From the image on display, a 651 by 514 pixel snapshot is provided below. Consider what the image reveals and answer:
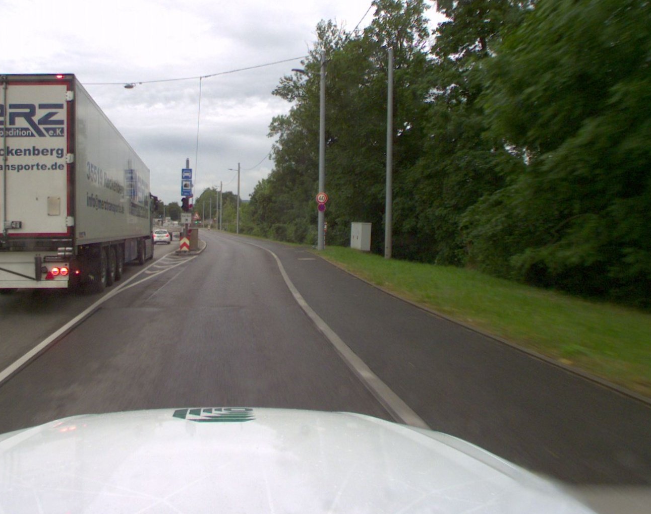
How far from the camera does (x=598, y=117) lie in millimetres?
8994

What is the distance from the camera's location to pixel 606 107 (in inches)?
381

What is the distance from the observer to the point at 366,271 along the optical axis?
51.4 ft

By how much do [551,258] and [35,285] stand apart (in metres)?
9.90

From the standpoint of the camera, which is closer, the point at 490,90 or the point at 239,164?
the point at 490,90

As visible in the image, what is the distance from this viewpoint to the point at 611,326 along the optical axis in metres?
7.98

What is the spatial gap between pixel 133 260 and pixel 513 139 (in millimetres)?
12436

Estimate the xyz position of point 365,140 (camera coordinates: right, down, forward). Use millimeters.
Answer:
(2142, -7008, 30772)

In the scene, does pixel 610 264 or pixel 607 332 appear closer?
pixel 607 332

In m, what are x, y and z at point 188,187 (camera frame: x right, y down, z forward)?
(-7.67, -3.80, 26.00)

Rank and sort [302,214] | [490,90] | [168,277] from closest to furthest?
[490,90], [168,277], [302,214]

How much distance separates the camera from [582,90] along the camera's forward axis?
10.2 meters

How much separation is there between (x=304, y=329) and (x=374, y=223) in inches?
1079

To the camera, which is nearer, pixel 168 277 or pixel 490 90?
pixel 490 90

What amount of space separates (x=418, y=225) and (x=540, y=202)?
14898mm

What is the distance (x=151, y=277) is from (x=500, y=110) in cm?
980

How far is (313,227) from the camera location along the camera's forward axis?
3935 centimetres

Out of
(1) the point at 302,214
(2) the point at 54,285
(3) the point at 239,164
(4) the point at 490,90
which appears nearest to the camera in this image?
(2) the point at 54,285

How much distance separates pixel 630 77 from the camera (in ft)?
29.0

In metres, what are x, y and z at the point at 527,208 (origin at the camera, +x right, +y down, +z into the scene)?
(4.58, -1.20, 13.19)

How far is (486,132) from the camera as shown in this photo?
12918 mm

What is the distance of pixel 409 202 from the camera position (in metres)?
28.8

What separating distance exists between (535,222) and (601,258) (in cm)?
466
